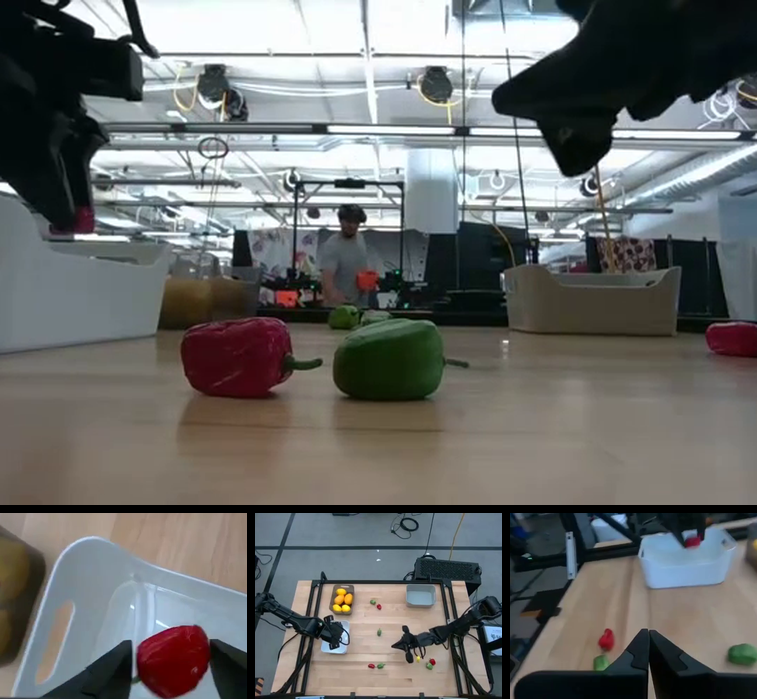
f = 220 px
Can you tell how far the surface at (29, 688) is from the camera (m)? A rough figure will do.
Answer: 0.14 meters
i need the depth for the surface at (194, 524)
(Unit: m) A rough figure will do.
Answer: 0.19 meters
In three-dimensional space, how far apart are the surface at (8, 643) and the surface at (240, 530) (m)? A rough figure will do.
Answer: 0.23 meters
